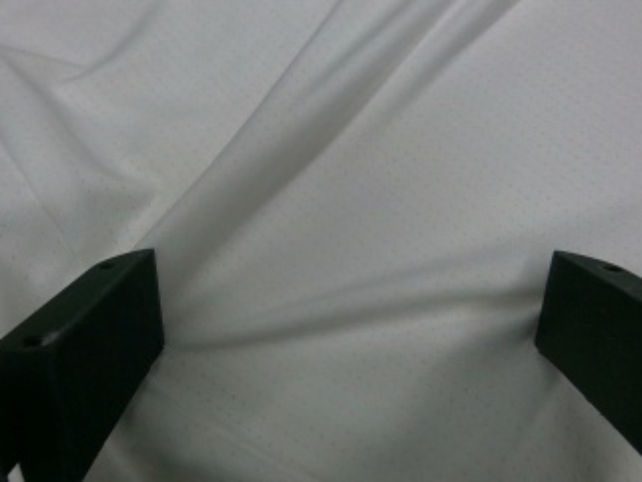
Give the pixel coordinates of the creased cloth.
(338, 201)
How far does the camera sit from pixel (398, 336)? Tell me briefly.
That's 11.1 cm.
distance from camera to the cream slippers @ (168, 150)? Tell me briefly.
This photo doesn't show any cream slippers.
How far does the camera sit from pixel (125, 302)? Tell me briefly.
Pixel (125, 302) sits about 8.2 cm away.
